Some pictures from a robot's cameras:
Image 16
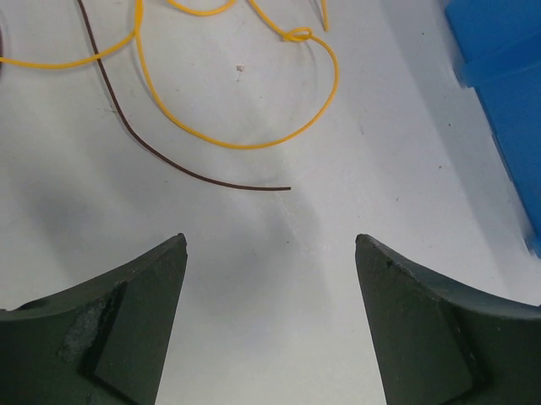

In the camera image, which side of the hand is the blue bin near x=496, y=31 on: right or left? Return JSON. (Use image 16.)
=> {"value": "right"}
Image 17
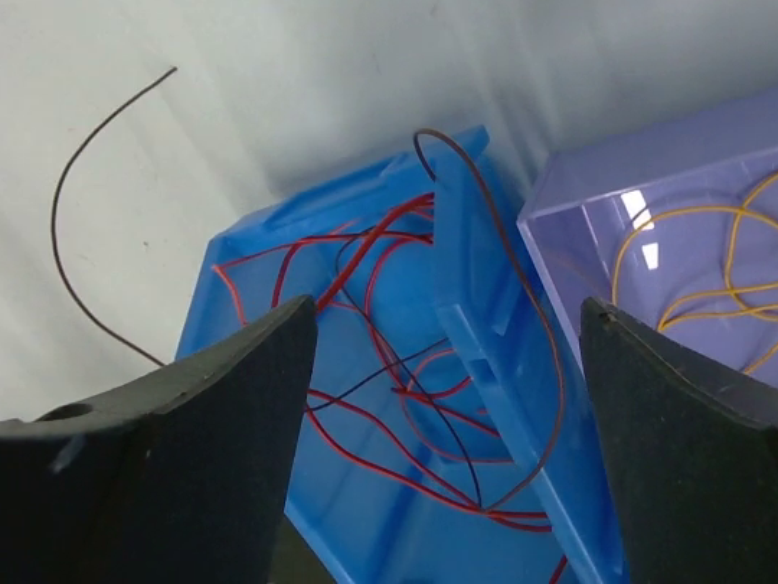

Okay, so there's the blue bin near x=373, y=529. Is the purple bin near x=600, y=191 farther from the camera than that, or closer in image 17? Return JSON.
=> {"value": "closer"}
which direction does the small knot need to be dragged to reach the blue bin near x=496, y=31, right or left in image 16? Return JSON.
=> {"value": "right"}
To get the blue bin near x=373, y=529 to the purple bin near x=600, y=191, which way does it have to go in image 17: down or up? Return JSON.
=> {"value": "up"}
